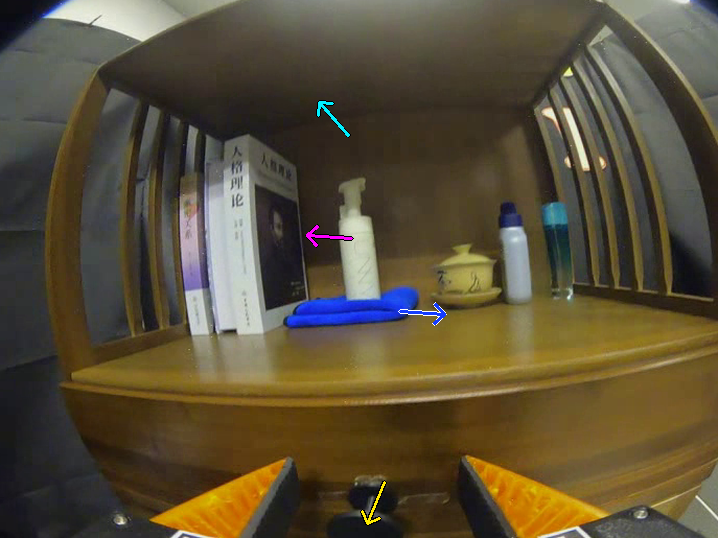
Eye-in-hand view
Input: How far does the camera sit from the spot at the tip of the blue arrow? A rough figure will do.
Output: 0.35 m.
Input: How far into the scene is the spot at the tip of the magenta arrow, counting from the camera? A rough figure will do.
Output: 0.53 m.
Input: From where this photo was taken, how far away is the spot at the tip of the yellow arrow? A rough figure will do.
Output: 0.11 m.
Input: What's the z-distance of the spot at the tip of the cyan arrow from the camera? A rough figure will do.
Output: 0.46 m.
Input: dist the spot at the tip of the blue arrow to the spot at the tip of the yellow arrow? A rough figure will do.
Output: 0.26 m.
